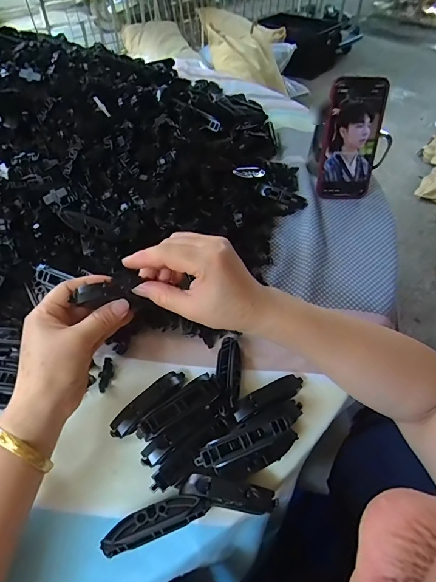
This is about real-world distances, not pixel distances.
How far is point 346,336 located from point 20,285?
0.327 m

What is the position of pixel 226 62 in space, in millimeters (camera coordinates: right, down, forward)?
(52, -1338, 2185)

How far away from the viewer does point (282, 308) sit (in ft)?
1.048

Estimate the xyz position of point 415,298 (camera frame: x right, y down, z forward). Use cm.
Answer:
(80.7, 3.1, 152.1)

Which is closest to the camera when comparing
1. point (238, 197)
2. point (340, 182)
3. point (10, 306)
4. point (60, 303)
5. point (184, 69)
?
point (60, 303)

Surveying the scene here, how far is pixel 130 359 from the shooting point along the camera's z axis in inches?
14.94

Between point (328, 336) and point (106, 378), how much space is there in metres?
0.211

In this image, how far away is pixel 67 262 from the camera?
0.390m

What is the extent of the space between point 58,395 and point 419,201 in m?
2.228

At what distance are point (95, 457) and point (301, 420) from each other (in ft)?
0.601

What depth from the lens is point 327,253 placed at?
0.485 meters

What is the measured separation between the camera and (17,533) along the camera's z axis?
24.7 cm

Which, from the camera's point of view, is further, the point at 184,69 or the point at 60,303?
the point at 184,69

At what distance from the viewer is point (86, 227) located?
0.395 m

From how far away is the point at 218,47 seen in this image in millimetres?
2166

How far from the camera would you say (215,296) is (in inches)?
11.58

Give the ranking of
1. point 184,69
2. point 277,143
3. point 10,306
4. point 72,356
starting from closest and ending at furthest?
point 72,356
point 10,306
point 277,143
point 184,69

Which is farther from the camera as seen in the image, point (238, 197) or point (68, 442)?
point (238, 197)

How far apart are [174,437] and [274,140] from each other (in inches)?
21.51

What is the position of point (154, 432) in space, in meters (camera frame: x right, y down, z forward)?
(-0.051, 0.114, 0.300)

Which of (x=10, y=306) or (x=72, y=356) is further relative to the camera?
(x=10, y=306)

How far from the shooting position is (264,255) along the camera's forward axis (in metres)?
0.484

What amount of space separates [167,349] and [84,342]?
11.3cm
